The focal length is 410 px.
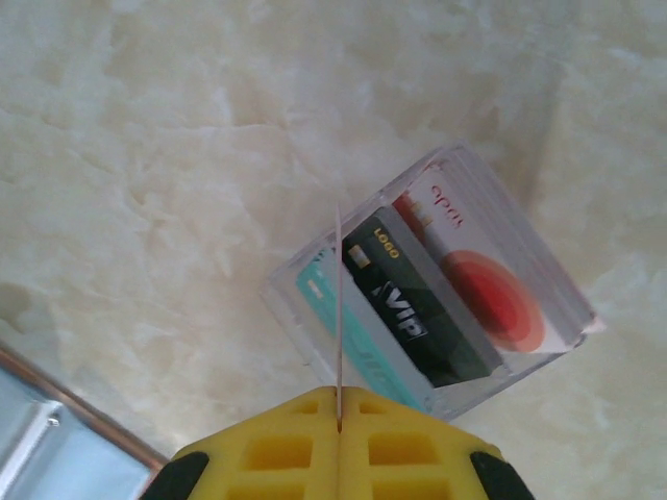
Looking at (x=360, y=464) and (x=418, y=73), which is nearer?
(x=360, y=464)

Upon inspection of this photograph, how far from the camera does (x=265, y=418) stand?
7.5 centimetres

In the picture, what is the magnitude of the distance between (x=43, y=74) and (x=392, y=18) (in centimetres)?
22.0

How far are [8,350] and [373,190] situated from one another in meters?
0.25

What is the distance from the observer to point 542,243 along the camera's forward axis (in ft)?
0.52

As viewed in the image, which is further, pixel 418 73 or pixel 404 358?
pixel 418 73

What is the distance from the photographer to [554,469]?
229 millimetres

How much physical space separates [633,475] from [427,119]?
232 mm

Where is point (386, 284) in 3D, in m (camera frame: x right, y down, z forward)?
(0.024, 0.014, 0.190)

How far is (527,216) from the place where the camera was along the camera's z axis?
0.23m

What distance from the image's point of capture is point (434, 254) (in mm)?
177

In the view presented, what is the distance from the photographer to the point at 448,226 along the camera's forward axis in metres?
0.17

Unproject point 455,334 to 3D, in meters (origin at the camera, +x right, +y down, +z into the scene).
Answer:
(0.053, 0.035, 0.177)

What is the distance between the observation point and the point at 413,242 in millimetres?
178

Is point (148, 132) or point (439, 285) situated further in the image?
point (148, 132)

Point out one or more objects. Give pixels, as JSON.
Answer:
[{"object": "thin credit card", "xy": [337, 313]}]

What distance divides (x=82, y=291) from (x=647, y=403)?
1.105 ft

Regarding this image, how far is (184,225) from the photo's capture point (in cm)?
24.7
